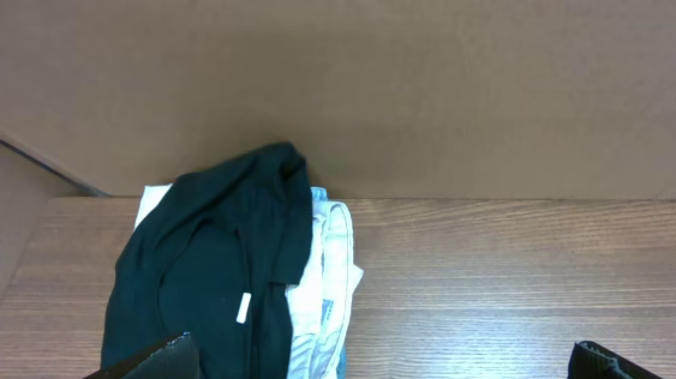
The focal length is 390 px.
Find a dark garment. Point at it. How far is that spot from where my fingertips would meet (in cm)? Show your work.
Where the fingertips would meet: pixel (382, 354), depth: about 9.5 cm
Dark garment: pixel (217, 246), depth: about 39.3 cm
Forward = object depth - fingertip depth = 39.3 - 9.5 = 29.8 cm
Right of the fingertips: about -16.9 cm
Down from the fingertips: about -0.4 cm
Total distance = sqrt(forward^2 + right^2 + down^2) = sqrt(29.8^2 + (-16.9)^2 + (-0.4)^2) = 34.3 cm
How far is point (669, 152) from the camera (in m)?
0.455
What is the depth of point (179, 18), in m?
0.287
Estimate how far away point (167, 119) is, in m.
0.400
